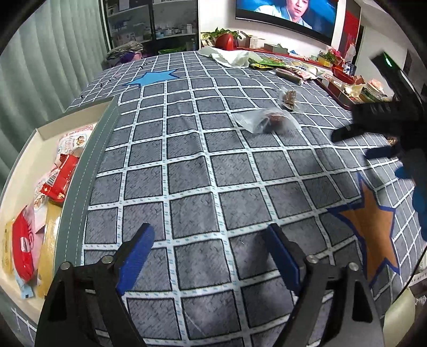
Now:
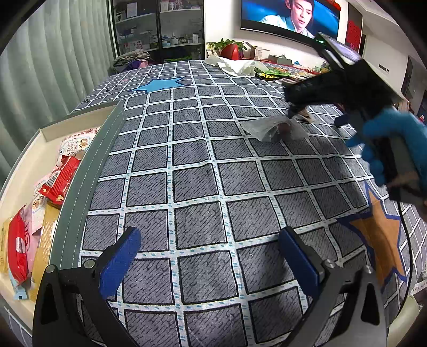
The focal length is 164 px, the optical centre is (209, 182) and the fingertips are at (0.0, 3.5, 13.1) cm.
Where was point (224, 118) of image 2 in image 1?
[216, 110]
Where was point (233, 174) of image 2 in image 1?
[225, 166]
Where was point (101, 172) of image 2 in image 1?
[99, 167]
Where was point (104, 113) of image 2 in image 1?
[99, 109]
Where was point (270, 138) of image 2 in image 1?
[261, 129]
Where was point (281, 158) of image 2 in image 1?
[272, 149]
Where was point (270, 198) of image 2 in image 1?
[260, 189]
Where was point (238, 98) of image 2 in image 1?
[231, 89]
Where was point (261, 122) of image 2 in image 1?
[253, 113]
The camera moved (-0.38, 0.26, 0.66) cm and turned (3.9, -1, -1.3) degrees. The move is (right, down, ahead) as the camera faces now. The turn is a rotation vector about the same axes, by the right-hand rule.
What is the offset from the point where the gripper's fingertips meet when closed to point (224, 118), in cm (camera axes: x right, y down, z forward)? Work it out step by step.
Same point in image 1: (216, 110)
Lens distortion: small
With the camera's turn undone = (216, 110) rotated by (-3.9, 1, 1.3) degrees = (220, 123)
Parallax in y = 123 - 118 = 5 px, too small to triangulate
Estimated depth ≈ 20.2 cm
Right of the camera ≈ 1.9 cm
Down from the camera ≈ -8.3 cm
From the fingertips = (right, down, depth) - fingertips = (1.9, -8.3, 20.2) - (0.0, 3.5, 13.1) = (1.9, -11.8, 7.1) cm
Is that point where the fingertips would close? no
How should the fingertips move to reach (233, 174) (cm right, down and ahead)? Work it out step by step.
Same point in image 1: (225, 166)
Lens distortion: small
With the camera's turn undone = (225, 166) rotated by (-3.9, 1, 1.3) degrees = (228, 178)
Parallax in x = 228 - 233 = -5 px, too small to triangulate
Estimated depth ≈ 14.4 cm
Right of the camera = (x - centre x) × depth / focal length = (233 - 209) × 14.4 / 164 = 2.1 cm
Down from the camera = (y - centre y) × depth / focal length = (174 - 182) × 14.4 / 164 = -0.7 cm
From the fingertips = (right, down, depth) - fingertips = (2.1, -0.7, 14.4) - (0.0, 3.5, 13.1) = (2.1, -4.2, 1.3) cm
Is that point where the fingertips would close? no
